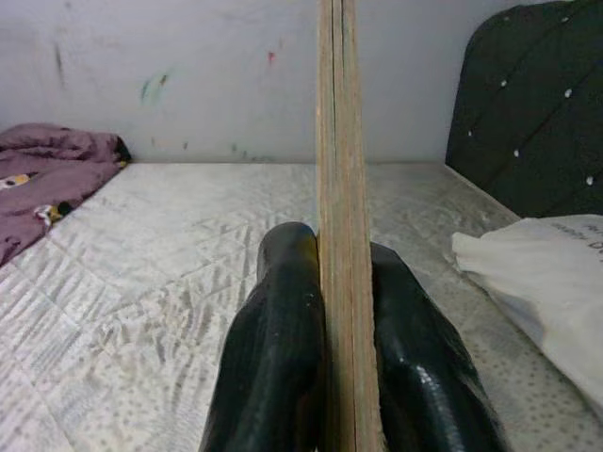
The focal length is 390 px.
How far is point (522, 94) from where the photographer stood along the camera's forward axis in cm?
110.1

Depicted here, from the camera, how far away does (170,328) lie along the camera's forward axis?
67.2 cm

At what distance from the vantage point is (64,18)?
50.73 inches

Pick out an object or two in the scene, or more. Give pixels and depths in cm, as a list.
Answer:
- board (338, 141): 7.7 cm

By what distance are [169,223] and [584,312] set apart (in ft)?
3.000

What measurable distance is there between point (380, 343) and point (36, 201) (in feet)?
4.126

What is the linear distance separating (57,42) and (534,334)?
5.322 ft

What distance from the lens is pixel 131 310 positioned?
712 millimetres

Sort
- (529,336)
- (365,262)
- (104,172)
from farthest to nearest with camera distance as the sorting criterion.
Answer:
(104,172), (529,336), (365,262)

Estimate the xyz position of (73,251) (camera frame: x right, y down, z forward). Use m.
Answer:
(-0.540, 0.064, 0.894)

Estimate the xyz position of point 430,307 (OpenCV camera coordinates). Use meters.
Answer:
(0.022, 0.015, 0.067)

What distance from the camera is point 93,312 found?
2.322ft

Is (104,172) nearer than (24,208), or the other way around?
(24,208)

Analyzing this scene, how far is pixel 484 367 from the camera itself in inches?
24.25

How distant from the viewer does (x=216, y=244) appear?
3.063 ft

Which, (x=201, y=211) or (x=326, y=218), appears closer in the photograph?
(x=326, y=218)

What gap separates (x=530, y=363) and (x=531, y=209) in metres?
0.580

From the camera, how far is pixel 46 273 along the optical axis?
0.815 m
